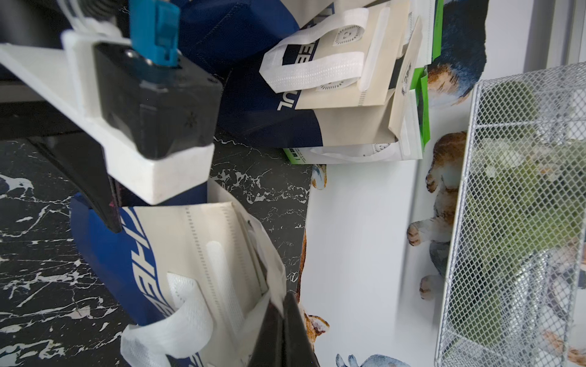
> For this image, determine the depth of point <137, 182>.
77 millimetres
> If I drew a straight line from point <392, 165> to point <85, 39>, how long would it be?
502 millimetres
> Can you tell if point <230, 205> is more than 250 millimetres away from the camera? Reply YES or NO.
NO
